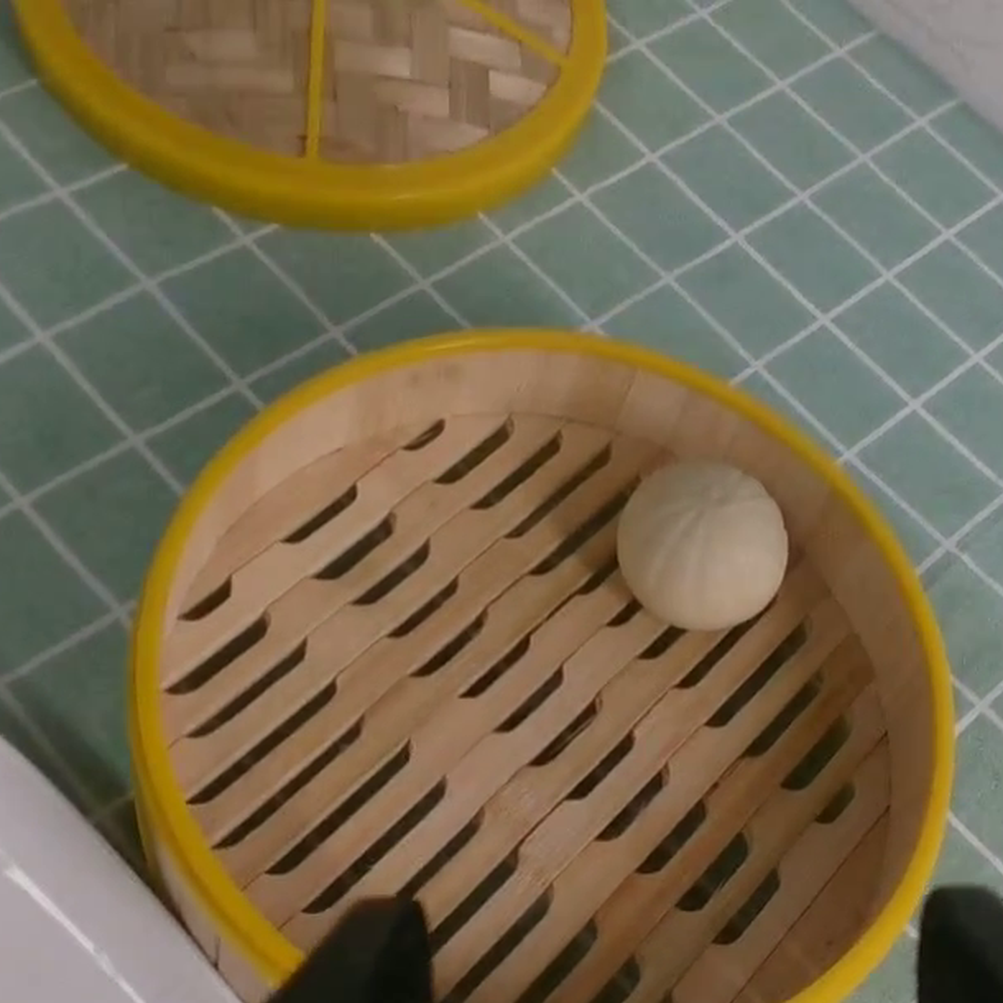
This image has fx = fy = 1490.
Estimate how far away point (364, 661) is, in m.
0.430
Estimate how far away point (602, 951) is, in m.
0.405
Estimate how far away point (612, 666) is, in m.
0.449
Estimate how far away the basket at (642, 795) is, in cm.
39.4
